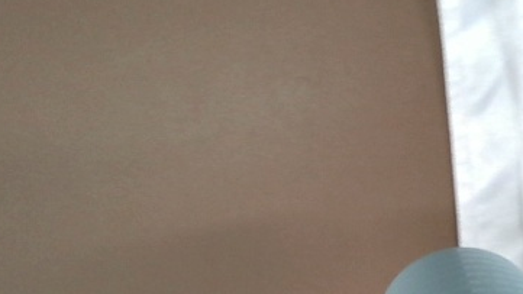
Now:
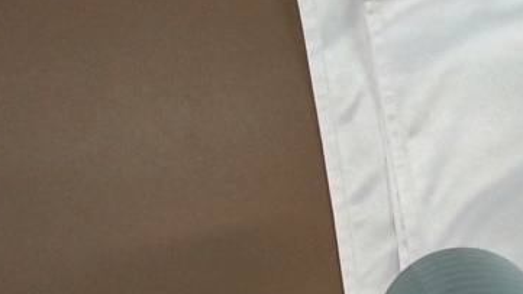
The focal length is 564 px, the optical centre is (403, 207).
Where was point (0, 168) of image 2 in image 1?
[106, 149]
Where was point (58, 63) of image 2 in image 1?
[172, 38]
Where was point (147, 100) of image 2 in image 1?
[263, 81]
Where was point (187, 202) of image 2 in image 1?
[300, 193]
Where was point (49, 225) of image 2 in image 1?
[154, 211]
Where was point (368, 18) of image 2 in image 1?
out of view
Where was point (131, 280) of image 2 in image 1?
[236, 273]
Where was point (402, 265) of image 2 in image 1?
out of view
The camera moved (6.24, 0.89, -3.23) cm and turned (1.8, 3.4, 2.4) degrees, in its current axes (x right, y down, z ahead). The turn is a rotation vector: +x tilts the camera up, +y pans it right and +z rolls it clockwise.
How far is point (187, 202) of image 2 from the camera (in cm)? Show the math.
Match in image 1: (300, 193)
Lens distortion: small
Corrected for the turn = (300, 193) rotated by (-1.8, -3.4, -2.4) degrees = (265, 216)
Disparity in x = 265 - 187 = 78 px
Pixels from centre = 265 - 403 = -138 px
Depth = (focal length * move right - pixels from centre * move ahead) / disparity = (564 * 6.24 - (-138) * (-3.23)) / 78 = (3519.36 - 445.74) / 78 = 3073.62 / 78 = 39.4 cm
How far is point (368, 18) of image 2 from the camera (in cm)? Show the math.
Match in image 1: out of view, so can't triangulate
Depth by eye ~ 36.3 cm
